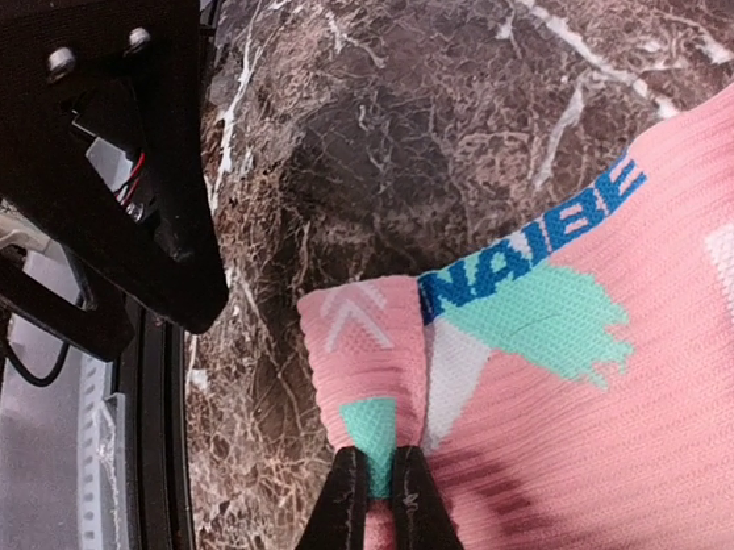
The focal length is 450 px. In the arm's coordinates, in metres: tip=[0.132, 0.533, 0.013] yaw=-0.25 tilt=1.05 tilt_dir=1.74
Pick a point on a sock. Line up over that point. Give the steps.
Sock: pixel (597, 378)
Where the gripper would land: (381, 466)
Offset right in the picture ≈ 0.049 m
Offset up in the picture ≈ 0.015 m
Picture right, in the arm's axes = (cos(yaw), sin(yaw)) = (cos(-0.25), sin(-0.25)) = (0.969, -0.247)
Picture up, in the arm's axes = (-sin(yaw), cos(yaw)) = (0.247, 0.969)
Move = offset right * picture right + offset up * picture up = 0.049 * (0.969, -0.247) + 0.015 * (0.247, 0.969) = (0.051, 0.002) m
Target = tip + move = (0.132, 0.533) + (0.051, 0.002) = (0.183, 0.535) m
Distance to move = sqrt(0.051^2 + 0.002^2) = 0.051 m
Lined up to begin with (within 0.02 m)? 0.051 >= 0.02, so no
